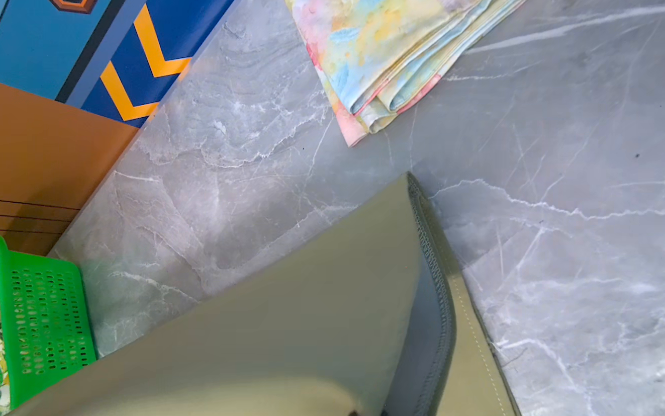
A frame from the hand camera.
what is distance of the surface at <474, 34> to the camera
Answer:
About 231 millimeters.
Give me the depth of the surface at <96, 140>.
Answer:
About 534 millimeters.
In terms of distance to the camera, which is greater: the surface at <3, 397> or the surface at <258, 174>?
Answer:
The surface at <3, 397>.
Determine the additional camera distance of the surface at <318, 85> over the surface at <451, 138>.
Answer:
About 81 millimeters.
Would you say the surface at <270, 240> lies more than 190 millimeters from where the camera is? (yes/no)
Answer:
Yes.
how far is the surface at <3, 397> from the surface at <451, 138> in real life
Answer:
About 609 millimeters.
How far is the surface at <96, 140> to the surface at <474, 34>?
Answer:
About 528 millimeters.
